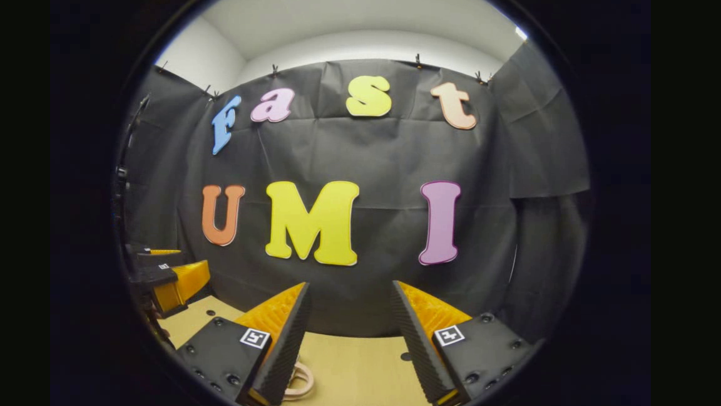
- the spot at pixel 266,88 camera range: 89 cm.
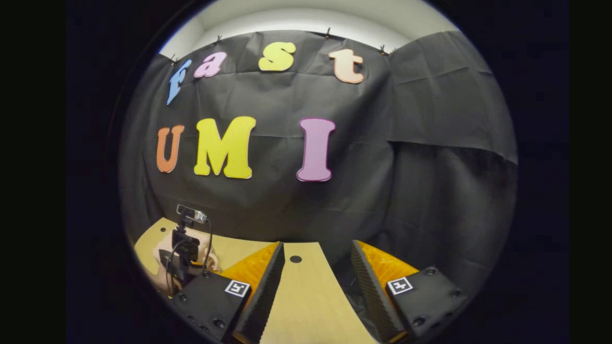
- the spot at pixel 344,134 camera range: 81 cm.
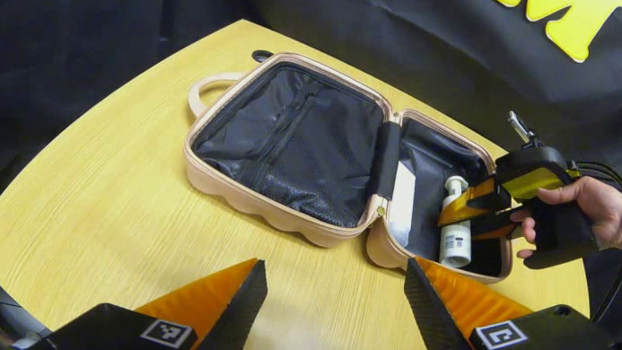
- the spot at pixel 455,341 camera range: 7 cm.
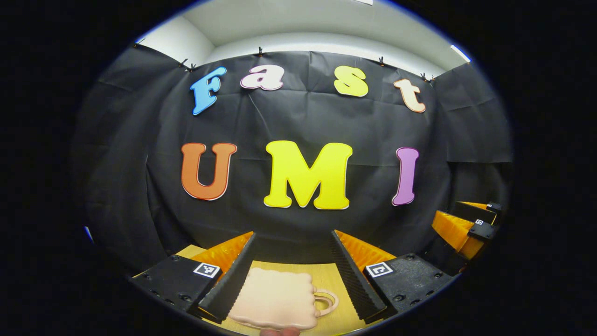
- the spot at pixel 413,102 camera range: 54 cm.
